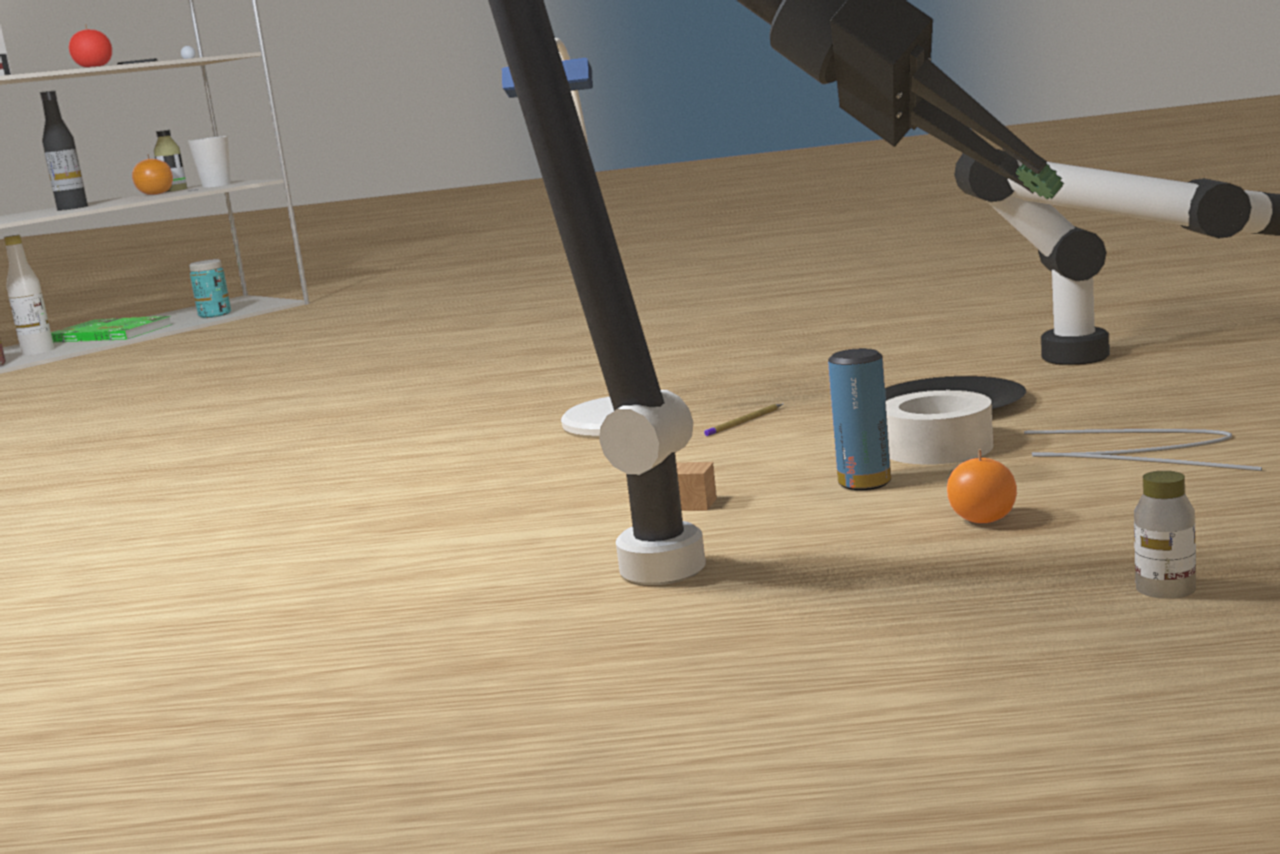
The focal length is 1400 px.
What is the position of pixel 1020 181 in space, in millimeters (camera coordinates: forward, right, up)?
(999, 271, 175)

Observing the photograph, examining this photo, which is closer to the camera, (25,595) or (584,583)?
(584,583)

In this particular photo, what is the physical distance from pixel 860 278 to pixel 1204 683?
1710 millimetres

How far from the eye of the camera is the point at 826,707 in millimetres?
947

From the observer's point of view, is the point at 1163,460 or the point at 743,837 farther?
the point at 1163,460

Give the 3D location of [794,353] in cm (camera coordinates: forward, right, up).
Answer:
(202.3, 22.3, 10.6)

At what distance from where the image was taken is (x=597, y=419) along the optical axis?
1707 millimetres

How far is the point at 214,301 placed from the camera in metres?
2.954

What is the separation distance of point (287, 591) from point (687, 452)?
1.625 feet

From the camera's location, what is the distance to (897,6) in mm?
943

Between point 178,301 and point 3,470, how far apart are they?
4.995ft

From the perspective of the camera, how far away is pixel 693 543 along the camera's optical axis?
1.201 metres

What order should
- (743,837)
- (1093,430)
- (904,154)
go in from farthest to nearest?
(904,154) > (1093,430) > (743,837)

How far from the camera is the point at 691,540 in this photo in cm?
120.2

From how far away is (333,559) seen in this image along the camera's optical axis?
1.364 metres

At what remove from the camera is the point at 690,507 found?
1383 mm

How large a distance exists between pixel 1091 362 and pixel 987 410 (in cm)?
38.4
